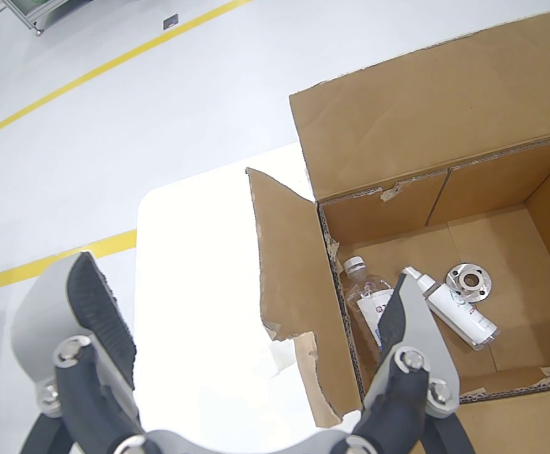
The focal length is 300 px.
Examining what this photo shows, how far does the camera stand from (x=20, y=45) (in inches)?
108.57

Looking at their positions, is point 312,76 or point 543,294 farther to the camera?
point 312,76

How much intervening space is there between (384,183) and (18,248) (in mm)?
2080

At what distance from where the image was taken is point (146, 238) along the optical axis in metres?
0.622

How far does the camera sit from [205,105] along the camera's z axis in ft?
5.450

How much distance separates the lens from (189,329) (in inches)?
20.17

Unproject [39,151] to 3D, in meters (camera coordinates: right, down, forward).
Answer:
(-1.624, -0.538, 1.936)

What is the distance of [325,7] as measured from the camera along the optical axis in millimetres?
1745

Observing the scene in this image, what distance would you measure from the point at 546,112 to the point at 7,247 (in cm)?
235.2

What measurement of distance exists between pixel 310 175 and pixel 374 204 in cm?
9.3

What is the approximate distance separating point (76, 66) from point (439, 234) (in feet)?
9.233

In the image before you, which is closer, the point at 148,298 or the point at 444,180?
the point at 444,180

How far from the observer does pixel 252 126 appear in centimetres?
151.3

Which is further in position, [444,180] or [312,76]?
[312,76]

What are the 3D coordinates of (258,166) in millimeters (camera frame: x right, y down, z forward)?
(-34, -121, 617)

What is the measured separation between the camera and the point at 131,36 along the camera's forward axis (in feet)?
7.155

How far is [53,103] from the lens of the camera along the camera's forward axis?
6.974 feet

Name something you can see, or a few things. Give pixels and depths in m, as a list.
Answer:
- box [484, 117]: 0.329 m
